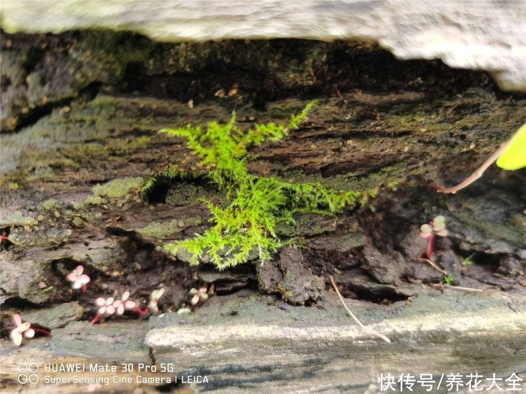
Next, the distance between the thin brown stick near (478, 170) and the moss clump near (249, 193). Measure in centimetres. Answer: It comes to 6.6 cm.
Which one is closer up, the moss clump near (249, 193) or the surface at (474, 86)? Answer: The surface at (474, 86) is nearer.
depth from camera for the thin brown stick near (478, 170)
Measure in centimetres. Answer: 12.1 cm.
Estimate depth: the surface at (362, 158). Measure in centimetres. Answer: Maybe 12.9 cm.
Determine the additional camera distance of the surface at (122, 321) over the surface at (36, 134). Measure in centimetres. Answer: The surface at (122, 321) is 4.4 cm farther back.
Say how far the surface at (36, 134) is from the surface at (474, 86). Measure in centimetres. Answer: Roughly 11.0 cm.
